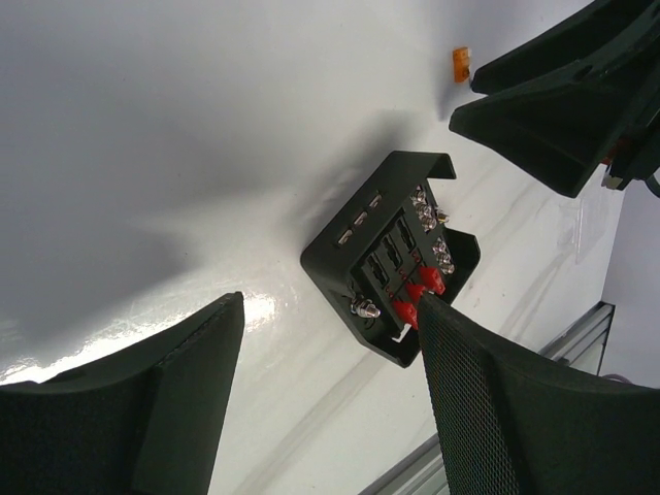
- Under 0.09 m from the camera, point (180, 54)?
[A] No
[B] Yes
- A
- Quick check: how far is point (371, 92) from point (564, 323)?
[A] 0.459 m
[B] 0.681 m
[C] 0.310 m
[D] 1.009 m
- A
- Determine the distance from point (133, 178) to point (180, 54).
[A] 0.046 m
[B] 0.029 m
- A
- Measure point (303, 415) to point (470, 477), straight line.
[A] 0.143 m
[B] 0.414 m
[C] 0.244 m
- A
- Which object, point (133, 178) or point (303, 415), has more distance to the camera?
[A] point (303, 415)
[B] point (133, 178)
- A
